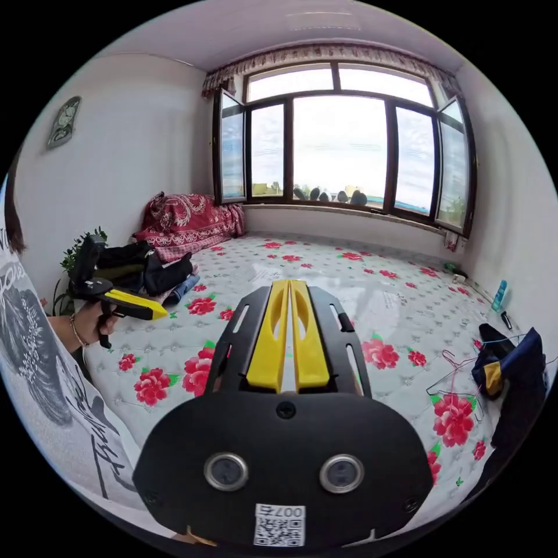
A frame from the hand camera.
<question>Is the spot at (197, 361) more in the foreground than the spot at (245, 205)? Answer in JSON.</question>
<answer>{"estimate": true}</answer>
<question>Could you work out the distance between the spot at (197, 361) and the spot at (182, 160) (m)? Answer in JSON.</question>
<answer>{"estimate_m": 2.0}</answer>
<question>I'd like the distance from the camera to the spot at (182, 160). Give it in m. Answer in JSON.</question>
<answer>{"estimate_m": 1.3}</answer>
